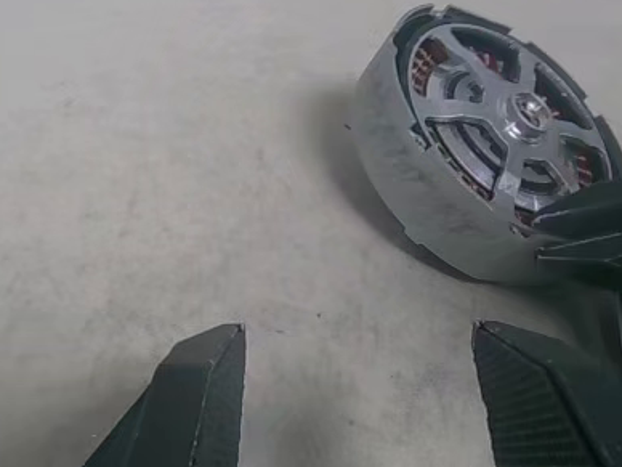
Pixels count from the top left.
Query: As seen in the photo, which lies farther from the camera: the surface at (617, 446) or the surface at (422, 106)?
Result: Farther: the surface at (422, 106)
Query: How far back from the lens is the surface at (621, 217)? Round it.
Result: 16 cm.
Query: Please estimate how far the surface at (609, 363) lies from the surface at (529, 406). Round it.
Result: ~12 cm
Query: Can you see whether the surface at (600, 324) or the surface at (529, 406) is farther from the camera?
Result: The surface at (600, 324) is farther.
